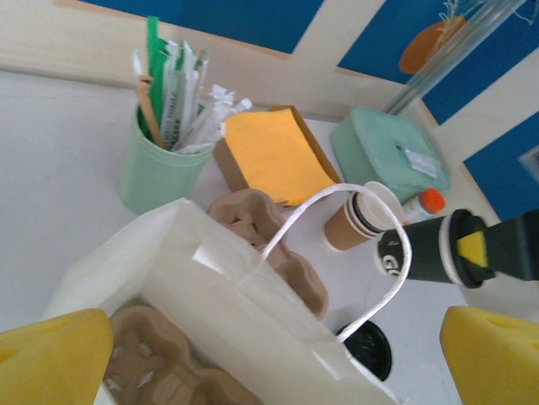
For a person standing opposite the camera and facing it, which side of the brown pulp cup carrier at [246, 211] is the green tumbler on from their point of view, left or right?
Right
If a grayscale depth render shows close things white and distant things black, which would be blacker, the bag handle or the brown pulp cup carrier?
The brown pulp cup carrier
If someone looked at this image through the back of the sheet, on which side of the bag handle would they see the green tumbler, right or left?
Right
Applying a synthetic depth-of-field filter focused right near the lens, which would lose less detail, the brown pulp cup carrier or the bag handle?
The bag handle
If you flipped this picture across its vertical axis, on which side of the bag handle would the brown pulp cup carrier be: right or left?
Right
